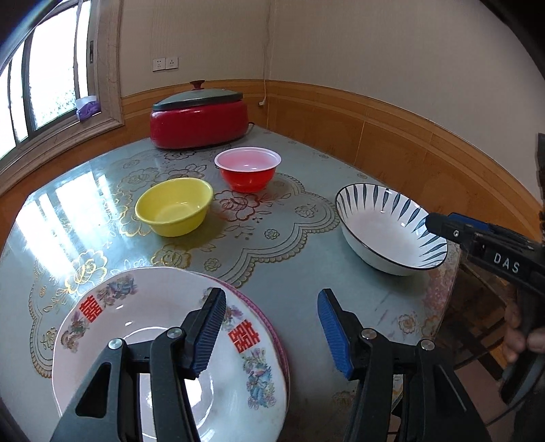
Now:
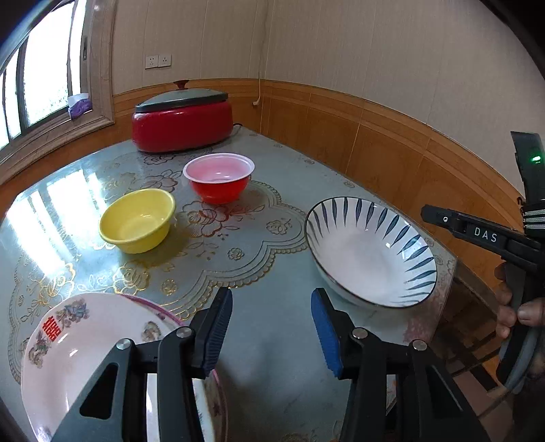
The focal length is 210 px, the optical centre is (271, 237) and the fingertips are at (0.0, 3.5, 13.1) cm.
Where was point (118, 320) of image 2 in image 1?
[173, 292]
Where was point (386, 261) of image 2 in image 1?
[403, 237]
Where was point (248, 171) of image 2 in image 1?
[275, 163]
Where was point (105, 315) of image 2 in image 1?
[157, 288]
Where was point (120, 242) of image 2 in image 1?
[160, 223]
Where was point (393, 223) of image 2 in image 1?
[406, 206]
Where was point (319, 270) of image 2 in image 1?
[351, 242]
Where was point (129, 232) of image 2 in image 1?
[168, 215]
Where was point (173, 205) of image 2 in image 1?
[210, 191]
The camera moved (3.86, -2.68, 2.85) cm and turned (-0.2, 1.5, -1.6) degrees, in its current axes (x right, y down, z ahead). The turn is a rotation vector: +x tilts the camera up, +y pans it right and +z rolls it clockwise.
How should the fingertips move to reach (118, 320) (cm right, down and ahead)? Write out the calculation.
Match in image 1: (173, 292)
Lens distortion: too large to triangulate
Depth by eye ≈ 13.3 cm
Right of the camera ≈ -13.0 cm
Down from the camera ≈ 7.2 cm
From the fingertips = (right, down, depth) - fingertips = (-13.0, 7.2, 13.3) - (0.0, 3.5, 13.1) = (-13.0, 3.7, 0.2) cm
Is that point where the fingertips would close? no
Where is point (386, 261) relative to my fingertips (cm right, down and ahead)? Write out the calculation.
Match in image 1: (403, 237)
Lens distortion: too large to triangulate
Depth by eye ≈ 26.8 cm
Right of the camera ≈ 16.6 cm
Down from the camera ≈ 3.5 cm
From the fingertips = (right, down, depth) - fingertips = (16.6, 3.5, 26.8) - (0.0, 3.5, 13.1) = (16.6, 0.0, 13.7) cm
Is that point where the fingertips would close? no
